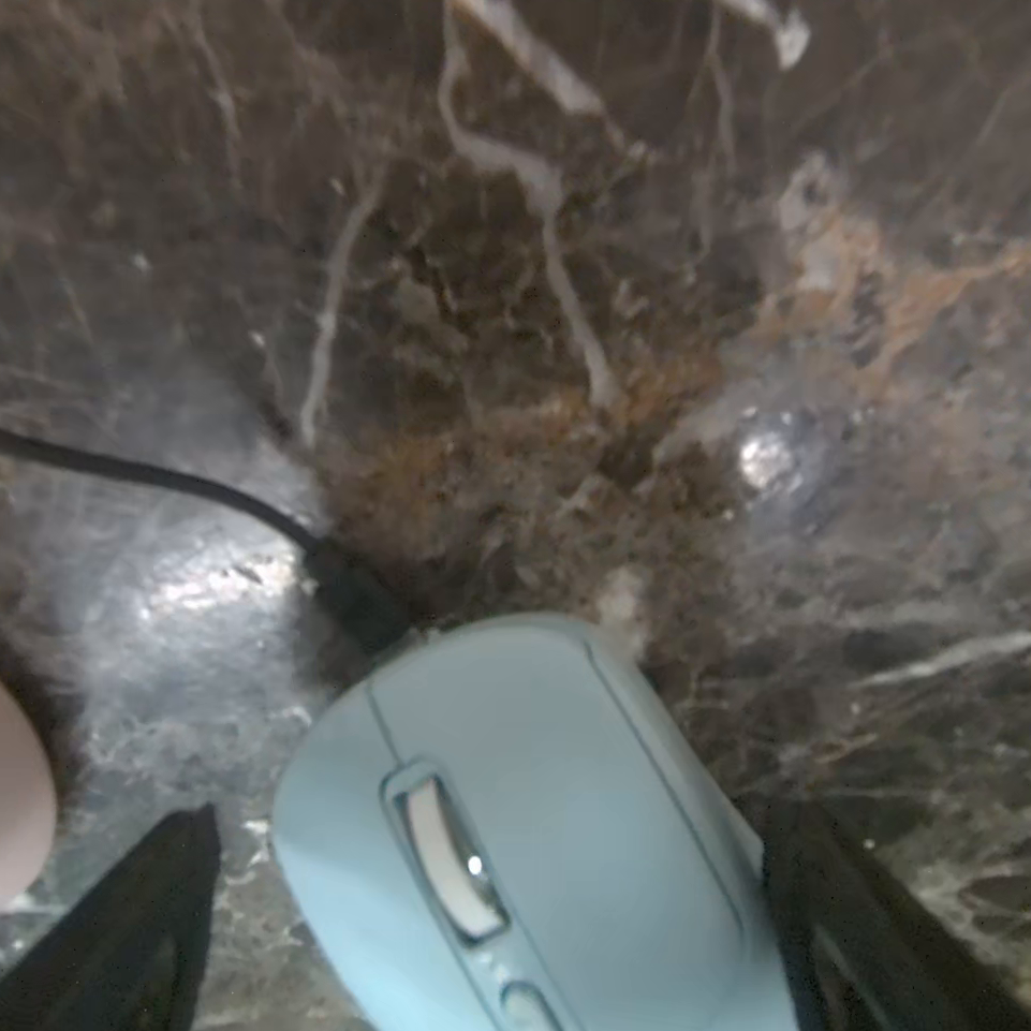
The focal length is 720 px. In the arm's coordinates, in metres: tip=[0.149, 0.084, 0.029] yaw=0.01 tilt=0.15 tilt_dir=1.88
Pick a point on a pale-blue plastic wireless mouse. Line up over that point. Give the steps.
Pale-blue plastic wireless mouse: at (514, 849)
Spot straight below the gripper: (497, 846)
Offset right in the image ≈ 0.002 m
Offset up in the image ≈ 0.005 m
Image right, in the arm's axes = (cos(yaw), sin(yaw)) = (cos(0.01), sin(0.01)) = (1.000, 0.010)
Image up, in the arm's axes = (-sin(yaw), cos(yaw)) = (-0.010, 1.000)
Move = offset right * image right + offset up * image up = 0.002 * (1.000, 0.010) + 0.005 * (-0.010, 1.000) = (0.002, 0.005) m
Target = tip + move = (0.149, 0.084) + (0.002, 0.005) = (0.151, 0.089) m
Distance to move = sqrt(0.002^2 + 0.005^2) = 0.005 m
Lined up before moving (within 0.02 m)? 0.005 < 0.02, so yes
